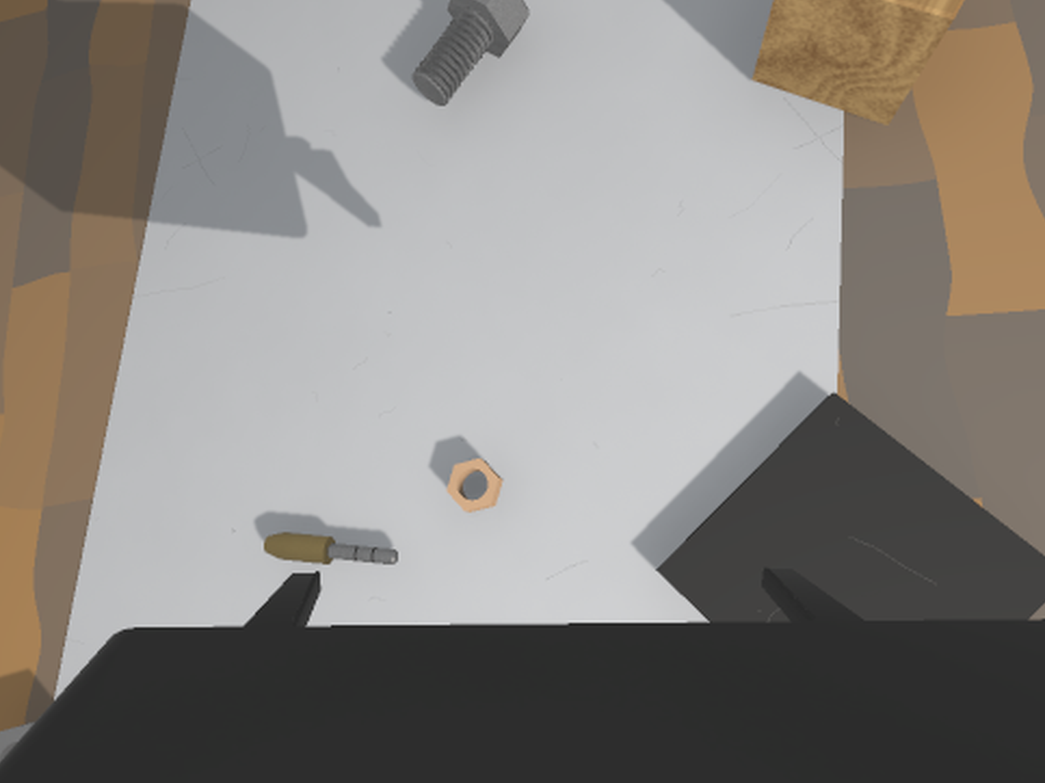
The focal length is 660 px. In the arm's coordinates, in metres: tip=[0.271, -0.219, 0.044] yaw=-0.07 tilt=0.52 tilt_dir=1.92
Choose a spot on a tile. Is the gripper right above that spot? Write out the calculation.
Tile: pixel (857, 535)
Where the gripper would land: (583, 563)
Error right in the picture ≈ 0.096 m
Error up in the picture ≈ 0.009 m
Picture right, in the arm's axes = (cos(yaw), sin(yaw)) = (cos(-0.07), sin(-0.07)) = (0.998, -0.070)
Picture up, in the arm's axes = (-sin(yaw), cos(yaw)) = (0.070, 0.998)
Move = error right · picture right + error up · picture up = 0.096 · (0.998, -0.070) + 0.009 · (0.070, 0.998) = (0.096, 0.002) m
Goal = tip + move = (0.271, -0.219) + (0.096, 0.002) = (0.367, -0.217) m
Length of the move = √(0.096² + 0.002²) = 0.096 m
Lined up (within 0.02 m)? 0.096 ≥ 0.02, so no
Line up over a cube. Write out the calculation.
Cube: pixel (870, 3)
Where the gripper would land: (583, 563)
Error right in the picture ≈ 0.105 m
Error up in the picture ≈ 0.182 m
Picture right, in the arm's axes = (cos(yaw), sin(yaw)) = (cos(-0.07), sin(-0.07)) = (0.998, -0.070)
Picture up, in the arm's axes = (-sin(yaw), cos(yaw)) = (0.070, 0.998)
Move = error right · picture right + error up · picture up = 0.105 · (0.998, -0.070) + 0.182 · (0.070, 0.998) = (0.118, 0.174) m
Goal = tip + move = (0.271, -0.219) + (0.118, 0.174) = (0.389, -0.045) m
Length of the move = √(0.118² + 0.174²) = 0.210 m
Lined up before the move (within 0.02 m)? 0.210 ≥ 0.02, so no
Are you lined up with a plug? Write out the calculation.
Plug: pixel (323, 550)
Where the gripper would land: (583, 563)
Error right in the picture ≈ -0.106 m
Error up in the picture ≈ 0.007 m
Picture right, in the arm's axes = (cos(yaw), sin(yaw)) = (cos(-0.07), sin(-0.07)) = (0.998, -0.070)
Picture up, in the arm's axes = (-sin(yaw), cos(yaw)) = (0.070, 0.998)
Move = error right · picture right + error up · picture up = -0.106 · (0.998, -0.070) + 0.007 · (0.070, 0.998) = (-0.105, 0.014) m
Goal = tip + move = (0.271, -0.219) + (-0.105, 0.014) = (0.166, -0.205) m
Length of the move = √((-0.105)² + 0.014²) = 0.106 m
Lined up (within 0.02 m)? 0.106 ≥ 0.02, so no
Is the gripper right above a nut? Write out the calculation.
Nut: pixel (464, 474)
Where the gripper would land: (583, 563)
Error right in the picture ≈ -0.047 m
Error up in the picture ≈ 0.036 m
Picture right, in the arm's axes = (cos(yaw), sin(yaw)) = (cos(-0.07), sin(-0.07)) = (0.998, -0.070)
Picture up, in the arm's axes = (-sin(yaw), cos(yaw)) = (0.070, 0.998)
Move = error right · picture right + error up · picture up = -0.047 · (0.998, -0.070) + 0.036 · (0.070, 0.998) = (-0.044, 0.039) m
Goal = tip + move = (0.271, -0.219) + (-0.044, 0.039) = (0.227, -0.180) m
Length of the move = √((-0.044)² + 0.039²) = 0.059 m
Lined up (within 0.02 m)? 0.059 ≥ 0.02, so no
